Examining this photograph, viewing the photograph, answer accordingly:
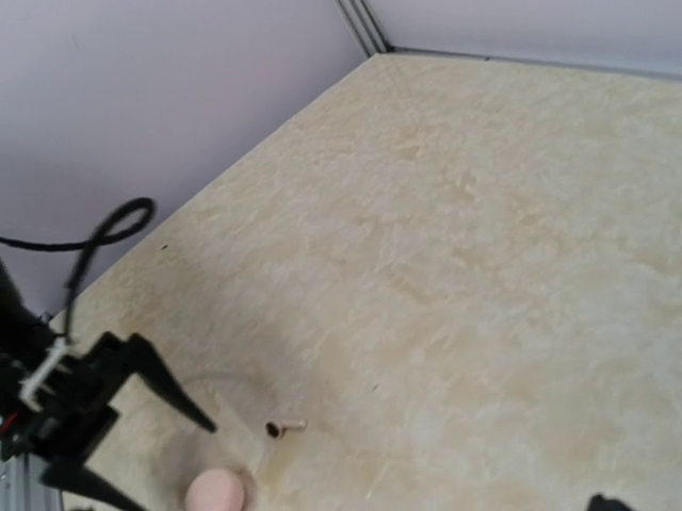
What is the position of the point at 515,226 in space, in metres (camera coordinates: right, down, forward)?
(0.148, -0.024, 0.434)

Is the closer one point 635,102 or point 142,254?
point 635,102

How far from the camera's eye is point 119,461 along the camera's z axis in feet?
1.54

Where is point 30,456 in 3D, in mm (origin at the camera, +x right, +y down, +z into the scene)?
(-349, 229, 552)

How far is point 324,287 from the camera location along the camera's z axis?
504 mm

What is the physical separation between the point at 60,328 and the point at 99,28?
453mm

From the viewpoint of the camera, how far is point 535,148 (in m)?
0.49

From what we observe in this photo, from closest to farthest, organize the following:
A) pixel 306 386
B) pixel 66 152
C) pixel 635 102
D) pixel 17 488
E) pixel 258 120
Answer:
pixel 306 386 < pixel 635 102 < pixel 17 488 < pixel 66 152 < pixel 258 120

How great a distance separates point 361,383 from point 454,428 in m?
0.09

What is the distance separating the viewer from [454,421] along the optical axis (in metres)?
0.34

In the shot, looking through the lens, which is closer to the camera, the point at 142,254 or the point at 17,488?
the point at 17,488

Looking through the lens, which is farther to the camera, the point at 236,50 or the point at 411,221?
the point at 236,50

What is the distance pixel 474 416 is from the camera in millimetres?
330

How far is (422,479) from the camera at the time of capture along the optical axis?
31.6 centimetres

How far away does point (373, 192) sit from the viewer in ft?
1.91

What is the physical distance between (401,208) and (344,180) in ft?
0.40

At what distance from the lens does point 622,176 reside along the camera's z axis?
409mm

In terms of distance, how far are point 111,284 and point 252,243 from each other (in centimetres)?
27.4

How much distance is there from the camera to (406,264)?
0.47 m

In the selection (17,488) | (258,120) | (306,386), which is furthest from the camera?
(258,120)

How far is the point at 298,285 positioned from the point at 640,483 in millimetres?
352

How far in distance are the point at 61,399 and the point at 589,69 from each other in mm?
596

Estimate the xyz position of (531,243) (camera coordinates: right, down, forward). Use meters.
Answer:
(0.153, -0.010, 0.411)
